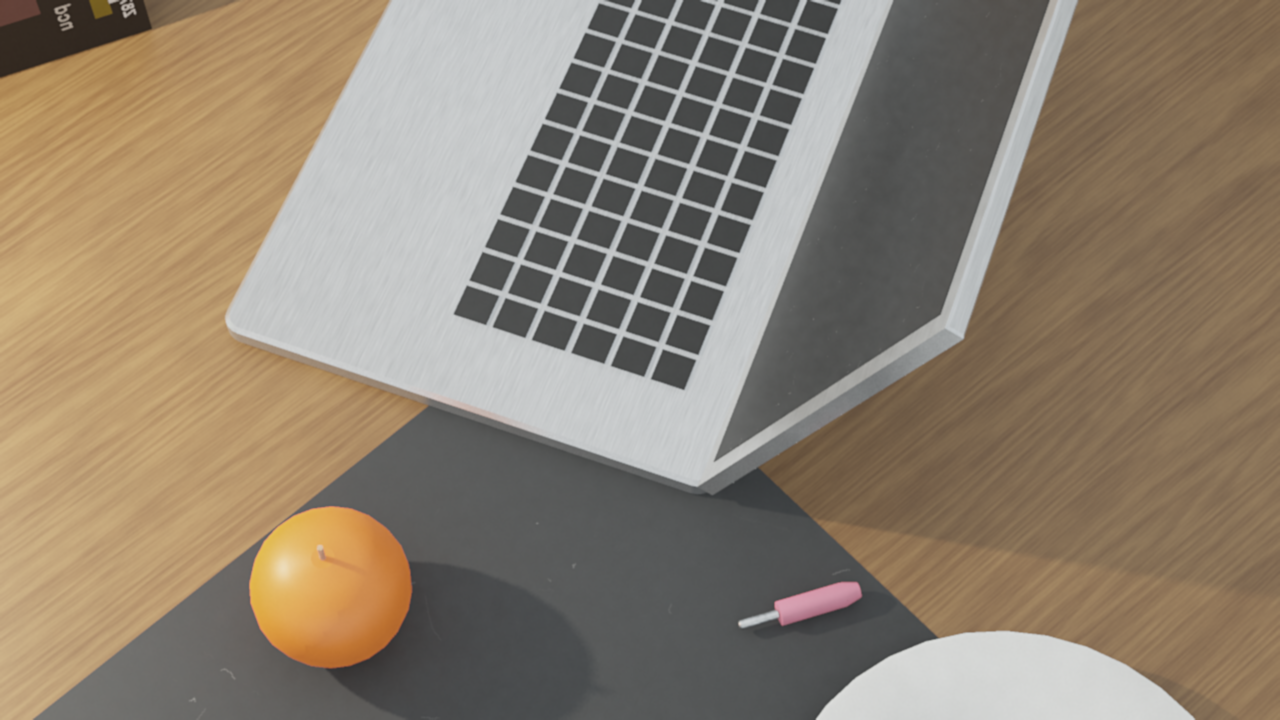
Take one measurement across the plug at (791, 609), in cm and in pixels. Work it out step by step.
Actual span ~ 5.4 cm
Edges: (739, 625), (859, 589)
Apparent span = sqrt((859 - 739)**2 + (625 - 589)**2) = 125 px
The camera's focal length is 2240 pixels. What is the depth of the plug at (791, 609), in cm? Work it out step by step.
Distance from the camera = focal length * actual span / apparent span = 2240 * 5.4 / 125 = 96.8 cm
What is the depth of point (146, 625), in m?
0.952
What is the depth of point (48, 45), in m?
1.080
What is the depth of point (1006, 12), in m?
0.910
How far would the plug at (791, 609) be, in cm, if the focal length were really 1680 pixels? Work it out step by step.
Distance from the camera = focal length * actual span / apparent span = 1680 * 5.4 / 125 = 72.6 cm
